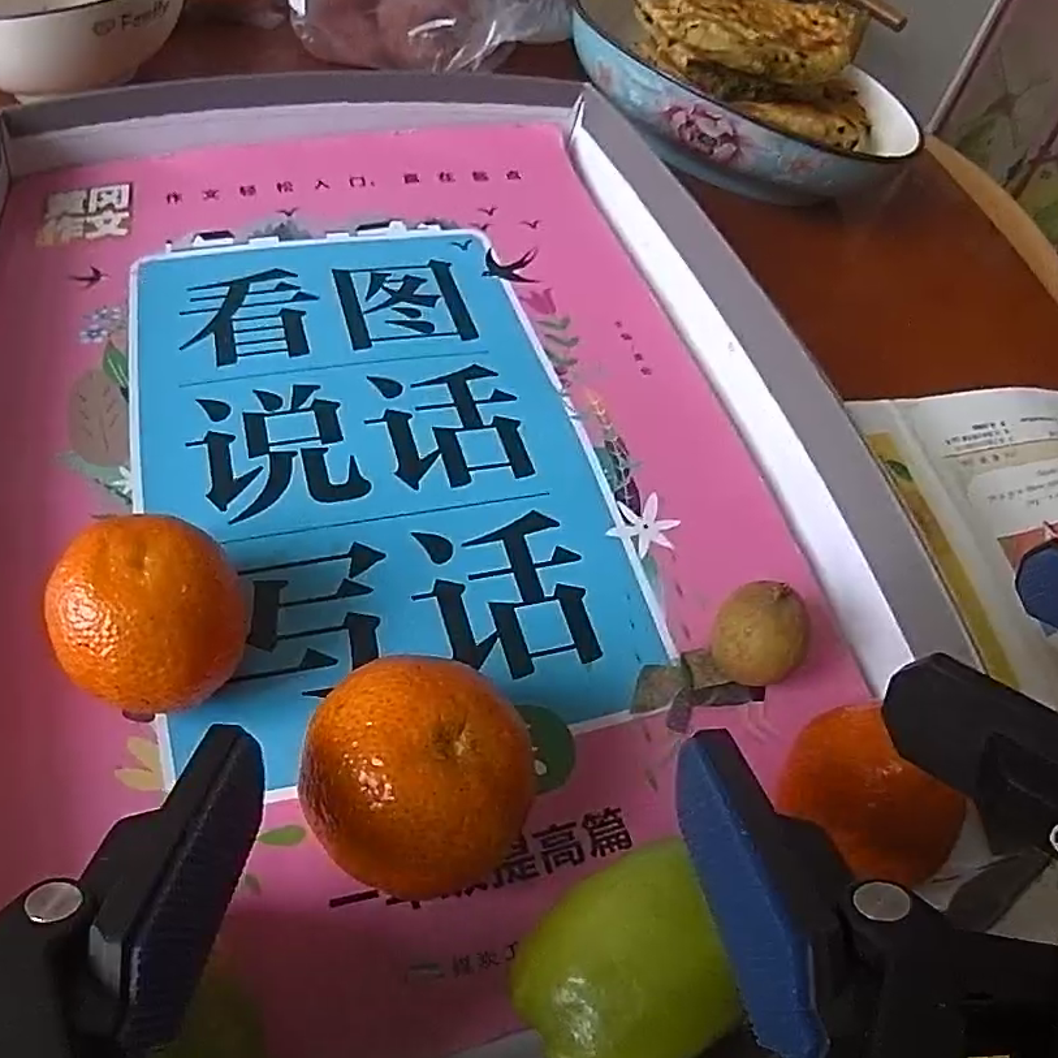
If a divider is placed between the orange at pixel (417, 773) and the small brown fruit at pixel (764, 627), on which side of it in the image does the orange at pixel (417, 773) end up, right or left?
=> left
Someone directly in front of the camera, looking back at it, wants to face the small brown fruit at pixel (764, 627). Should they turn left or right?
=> left
